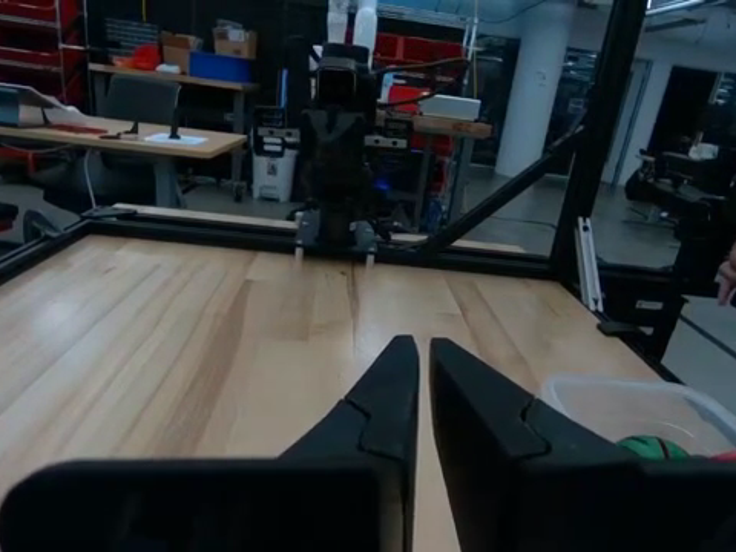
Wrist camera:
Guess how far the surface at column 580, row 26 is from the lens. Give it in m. 4.671 m
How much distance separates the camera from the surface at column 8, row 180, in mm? 2771 mm
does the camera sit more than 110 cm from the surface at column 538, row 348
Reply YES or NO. NO
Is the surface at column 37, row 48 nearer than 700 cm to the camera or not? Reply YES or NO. YES
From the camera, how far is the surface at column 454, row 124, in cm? 231.8 cm
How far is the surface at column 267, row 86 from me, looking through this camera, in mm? 3668 mm
